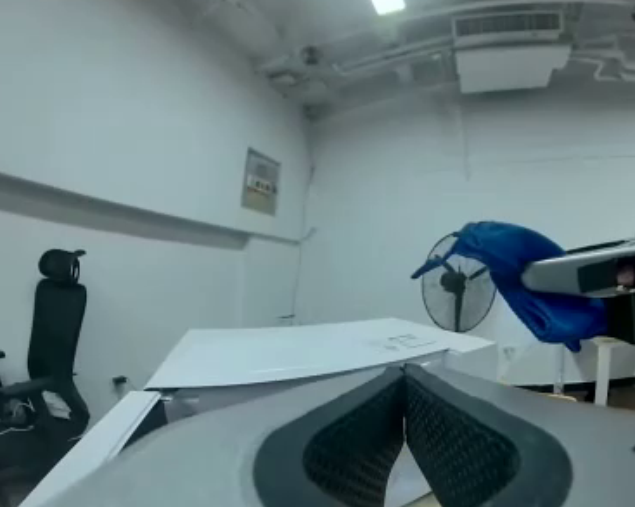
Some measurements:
the cloth near [509, 272] range from camera (cm):
18
range pixel [234, 303] to the cloth near [509, 272] (cm):
245
sensor-to-pixel [218, 47] distance (cm):
198
pixel [251, 232] depth (cm):
251
foreground pick, pixel [388, 64] vs pixel [173, 149]:
pixel [173, 149]
measured depth of pixel [599, 217] (cm):
139
